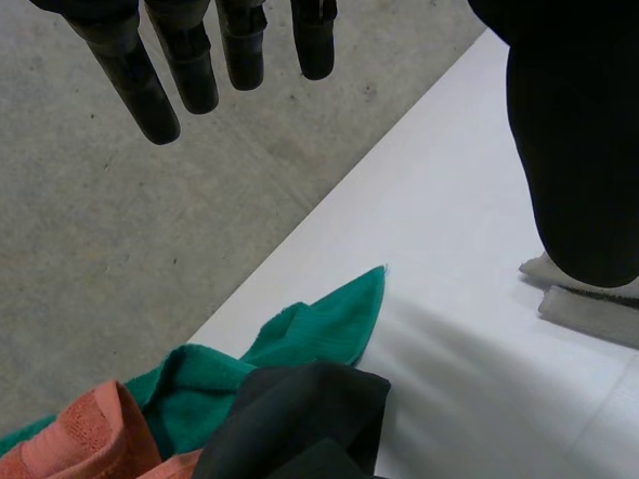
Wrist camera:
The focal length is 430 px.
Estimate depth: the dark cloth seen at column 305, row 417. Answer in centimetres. 21.3 cm
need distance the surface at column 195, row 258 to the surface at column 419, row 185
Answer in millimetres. 359 mm
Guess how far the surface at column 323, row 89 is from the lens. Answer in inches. 27.1 in
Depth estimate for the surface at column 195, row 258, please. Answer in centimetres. 65.2 cm
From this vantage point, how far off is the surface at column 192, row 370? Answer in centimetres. 37.9 cm
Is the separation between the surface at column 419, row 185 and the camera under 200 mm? no
